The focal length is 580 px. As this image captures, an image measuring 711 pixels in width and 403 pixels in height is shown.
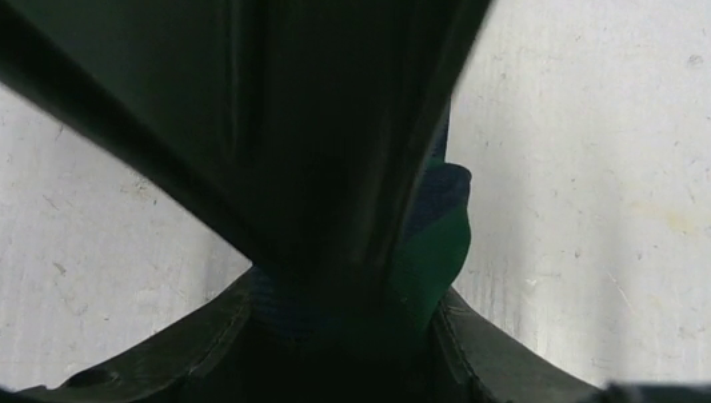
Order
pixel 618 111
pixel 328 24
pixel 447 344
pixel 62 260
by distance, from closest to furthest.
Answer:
1. pixel 328 24
2. pixel 447 344
3. pixel 62 260
4. pixel 618 111

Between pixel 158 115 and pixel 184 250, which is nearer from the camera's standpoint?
pixel 158 115

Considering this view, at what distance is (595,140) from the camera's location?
168 mm

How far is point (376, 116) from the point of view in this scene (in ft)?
0.239

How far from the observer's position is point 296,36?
65 mm

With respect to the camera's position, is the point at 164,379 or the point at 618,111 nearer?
the point at 164,379

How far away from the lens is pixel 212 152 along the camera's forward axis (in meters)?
0.073

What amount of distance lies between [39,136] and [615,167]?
0.531 feet

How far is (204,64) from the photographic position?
66mm

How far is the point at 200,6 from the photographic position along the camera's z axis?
0.203 ft

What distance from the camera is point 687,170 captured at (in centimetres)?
16.9

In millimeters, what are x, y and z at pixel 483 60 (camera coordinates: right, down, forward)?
(38, -42, 171)

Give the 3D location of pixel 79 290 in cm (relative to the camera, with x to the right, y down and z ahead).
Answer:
(-7.1, 2.3, 14.9)

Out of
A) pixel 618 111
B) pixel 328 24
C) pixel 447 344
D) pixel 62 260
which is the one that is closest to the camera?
pixel 328 24

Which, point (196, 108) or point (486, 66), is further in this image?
point (486, 66)

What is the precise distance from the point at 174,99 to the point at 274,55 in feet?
0.042

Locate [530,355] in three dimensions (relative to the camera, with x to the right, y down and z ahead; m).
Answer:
(0.026, 0.023, 0.084)

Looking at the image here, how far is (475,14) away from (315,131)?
25 millimetres

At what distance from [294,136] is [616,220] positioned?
124 mm

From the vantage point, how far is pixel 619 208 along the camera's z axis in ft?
0.540

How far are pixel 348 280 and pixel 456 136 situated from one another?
0.088 m

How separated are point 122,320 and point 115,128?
9.5 centimetres

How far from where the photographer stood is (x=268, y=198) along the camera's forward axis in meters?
0.078
